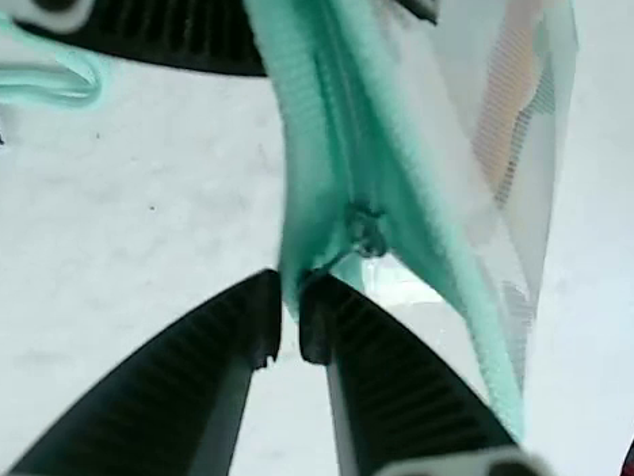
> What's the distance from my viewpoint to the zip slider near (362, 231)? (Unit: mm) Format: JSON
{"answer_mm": 142}
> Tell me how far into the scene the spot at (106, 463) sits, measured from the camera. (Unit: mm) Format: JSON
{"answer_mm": 87}
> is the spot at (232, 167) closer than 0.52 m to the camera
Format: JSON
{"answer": true}
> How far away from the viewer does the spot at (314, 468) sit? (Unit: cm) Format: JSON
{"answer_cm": 31.8}
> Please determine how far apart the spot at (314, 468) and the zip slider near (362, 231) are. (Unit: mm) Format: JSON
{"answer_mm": 214}
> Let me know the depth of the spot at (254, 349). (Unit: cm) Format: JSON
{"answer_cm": 12.6}
